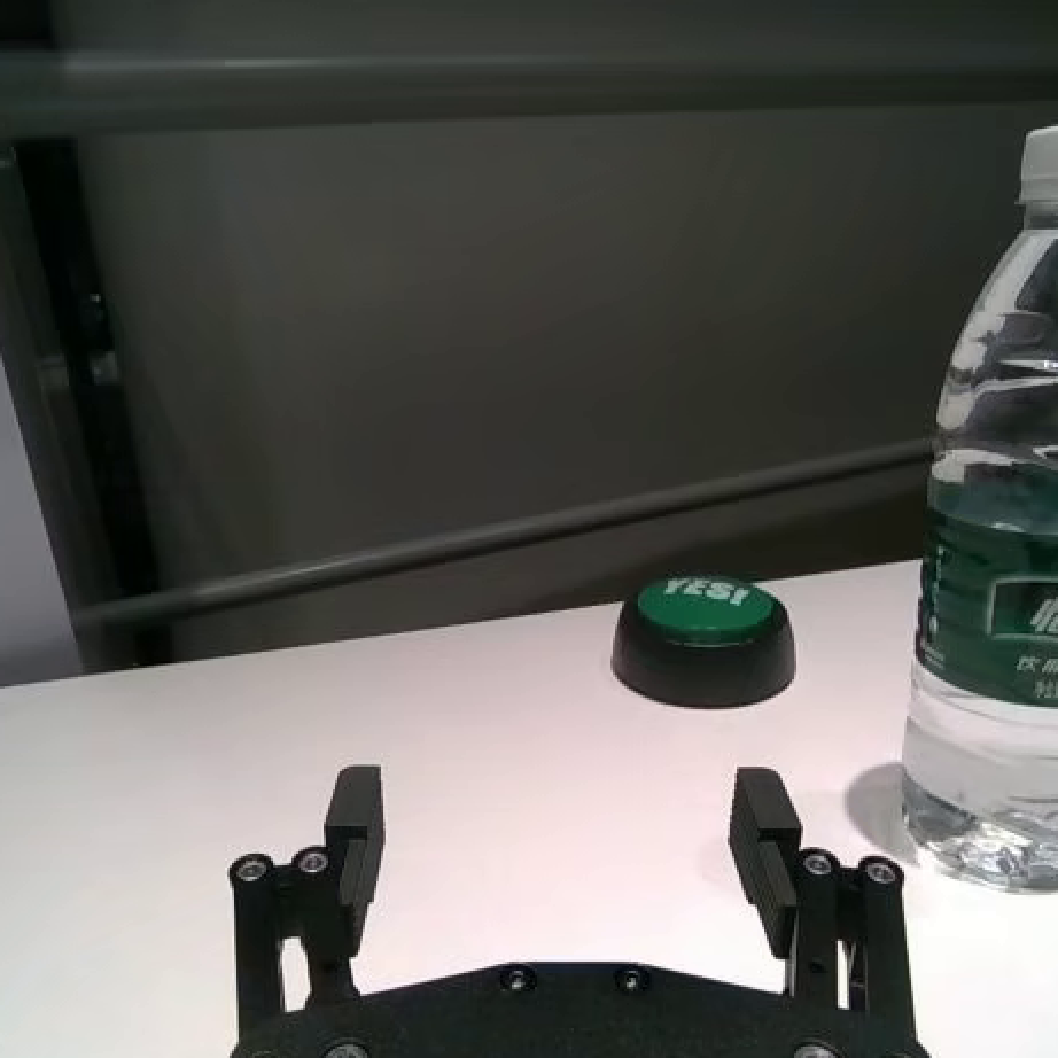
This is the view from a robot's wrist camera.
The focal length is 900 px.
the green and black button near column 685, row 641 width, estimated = 8 centimetres
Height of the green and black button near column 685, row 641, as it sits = 4 centimetres
